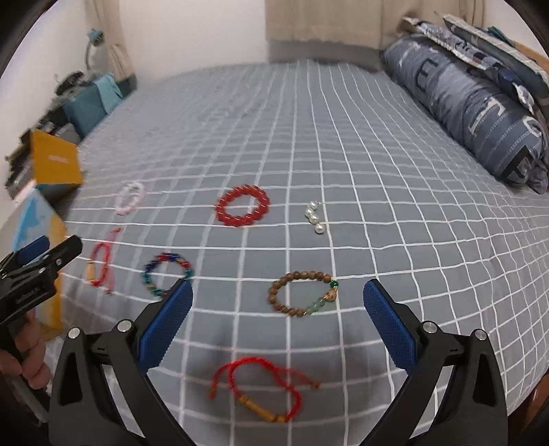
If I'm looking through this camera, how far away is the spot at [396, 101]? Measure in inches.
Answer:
24.5 in
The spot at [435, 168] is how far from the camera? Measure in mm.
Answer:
345 mm
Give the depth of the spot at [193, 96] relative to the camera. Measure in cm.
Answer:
68.8 cm
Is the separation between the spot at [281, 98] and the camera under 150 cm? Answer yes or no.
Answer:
Yes
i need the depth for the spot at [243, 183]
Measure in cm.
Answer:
31.8 cm
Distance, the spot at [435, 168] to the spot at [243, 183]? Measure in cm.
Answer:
38.6 cm
